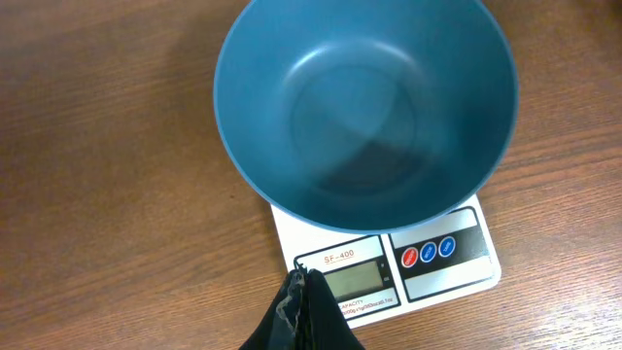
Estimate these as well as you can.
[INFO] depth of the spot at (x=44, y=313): 0.262 metres
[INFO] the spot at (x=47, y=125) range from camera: 0.298 metres
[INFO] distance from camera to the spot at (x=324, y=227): 0.161 metres
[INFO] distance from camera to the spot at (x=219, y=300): 0.255 metres
